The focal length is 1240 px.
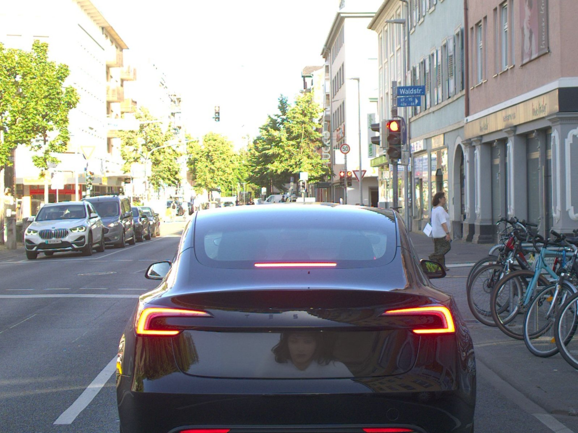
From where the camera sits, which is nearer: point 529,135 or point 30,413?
point 30,413

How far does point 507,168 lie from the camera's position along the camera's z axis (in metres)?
37.2

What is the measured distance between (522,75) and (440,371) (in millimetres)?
27770

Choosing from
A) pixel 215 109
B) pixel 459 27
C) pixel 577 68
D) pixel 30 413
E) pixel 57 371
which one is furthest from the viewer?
pixel 215 109

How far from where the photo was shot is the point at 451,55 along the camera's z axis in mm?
45248

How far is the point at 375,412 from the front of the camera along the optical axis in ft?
18.6

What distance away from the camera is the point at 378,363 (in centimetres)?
578

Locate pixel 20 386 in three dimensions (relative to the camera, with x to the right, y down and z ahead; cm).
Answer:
(-216, 136, 995)

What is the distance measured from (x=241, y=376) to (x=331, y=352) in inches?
17.3

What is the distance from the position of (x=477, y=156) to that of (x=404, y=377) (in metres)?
33.9

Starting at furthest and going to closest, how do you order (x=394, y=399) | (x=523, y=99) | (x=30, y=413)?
(x=523, y=99)
(x=30, y=413)
(x=394, y=399)

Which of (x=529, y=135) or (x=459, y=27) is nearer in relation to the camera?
(x=529, y=135)

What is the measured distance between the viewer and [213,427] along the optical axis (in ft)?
18.9

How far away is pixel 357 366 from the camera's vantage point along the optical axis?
18.9ft

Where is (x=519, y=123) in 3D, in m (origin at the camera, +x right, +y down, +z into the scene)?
(6.11, -2.45, 32.75)

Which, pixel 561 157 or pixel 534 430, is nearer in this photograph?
pixel 534 430

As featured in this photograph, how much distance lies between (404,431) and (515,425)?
262 cm

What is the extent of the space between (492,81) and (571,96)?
11.0 metres

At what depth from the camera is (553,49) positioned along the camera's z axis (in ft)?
94.6

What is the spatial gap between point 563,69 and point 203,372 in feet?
77.9

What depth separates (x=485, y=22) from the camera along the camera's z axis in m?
38.1

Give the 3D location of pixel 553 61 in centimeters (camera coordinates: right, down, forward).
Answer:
(622, -361, 2909)

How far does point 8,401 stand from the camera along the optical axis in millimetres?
9319
